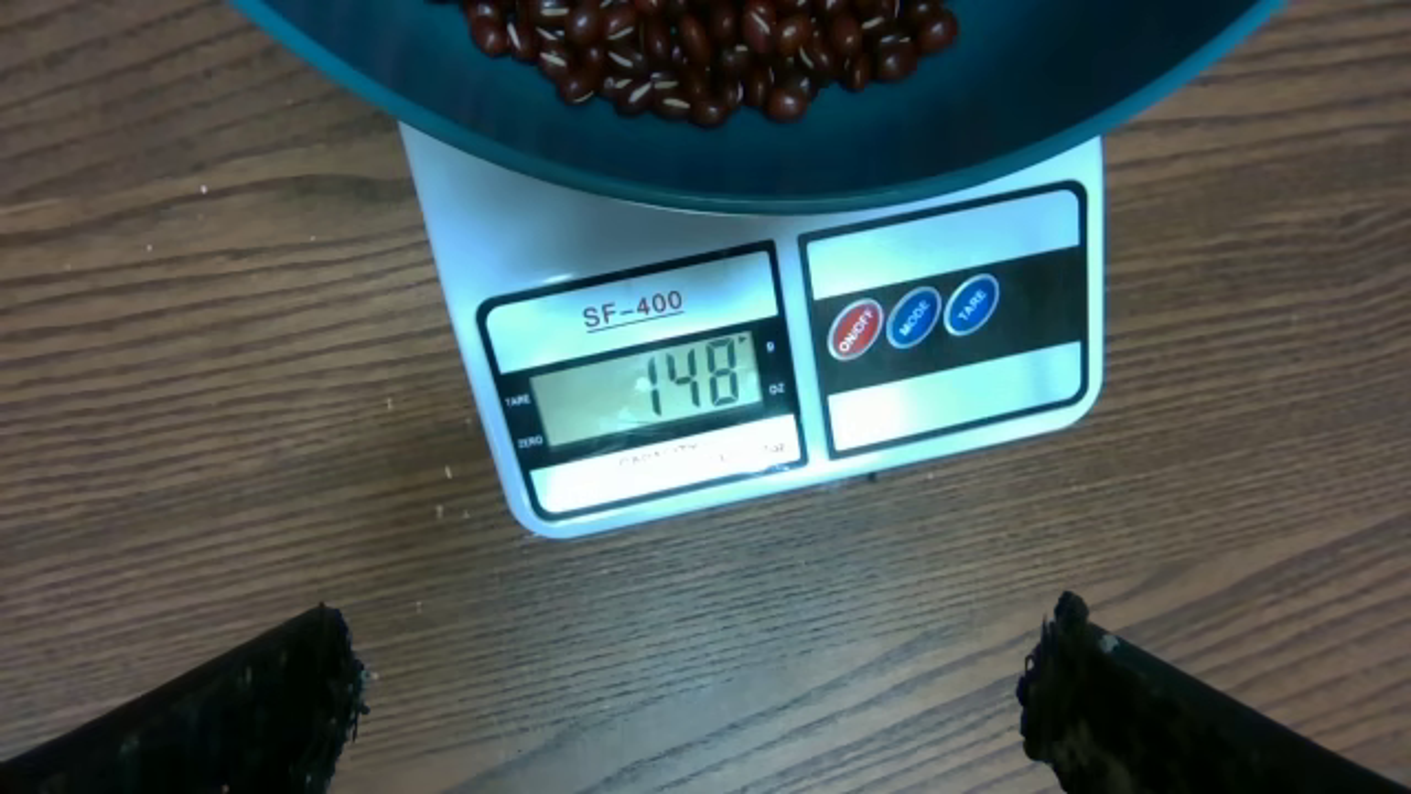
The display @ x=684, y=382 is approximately 0.017 meters in width.
